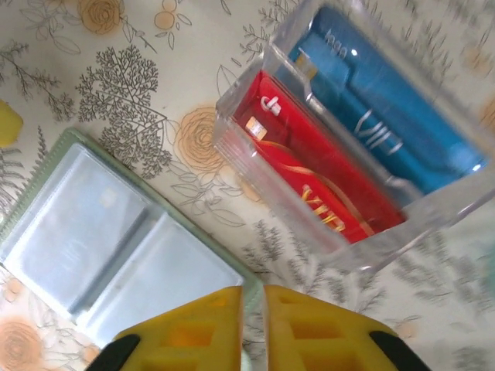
**In a list sorted by increasing x-coordinate, would an object exactly at the image centre come before or after the holder located at column 116, row 255?**
after

**Which way should the camera turn, right or left, for the red card located at column 325, row 193 to still be visible after whatever is at the centre of the current view has left the frame?**
right

**Trimming the image from the bottom edge upward, which of the red card located at column 325, row 193 or the blue card located at column 379, row 116 stays visible longer?**
the blue card

**For a person standing where the camera is and facing the same way, which hand, left or right, is nearer to the red card located at column 325, row 193?**
right

